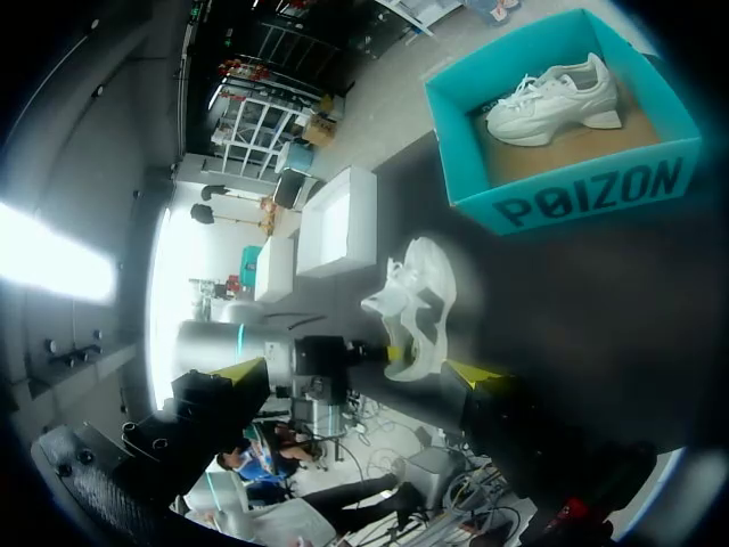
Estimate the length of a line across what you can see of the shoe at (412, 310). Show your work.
True size ≈ 15.2 cm
Opposite edges: (382, 321), (456, 295)
Size in the image = √((456 − 382)² + (321 − 295)²) = 78 px
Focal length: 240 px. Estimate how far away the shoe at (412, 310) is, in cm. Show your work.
Depth = focal length × true size / size in the image = 240 × 15.2 / 78 = 46.8 cm
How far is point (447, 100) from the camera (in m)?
0.363
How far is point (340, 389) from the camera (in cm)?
34.6
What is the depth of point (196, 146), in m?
3.846
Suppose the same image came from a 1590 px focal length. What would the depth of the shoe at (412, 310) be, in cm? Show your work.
Depth = focal length × true size / size in the image = 1590 × 15.2 / 78 = 309.8 cm
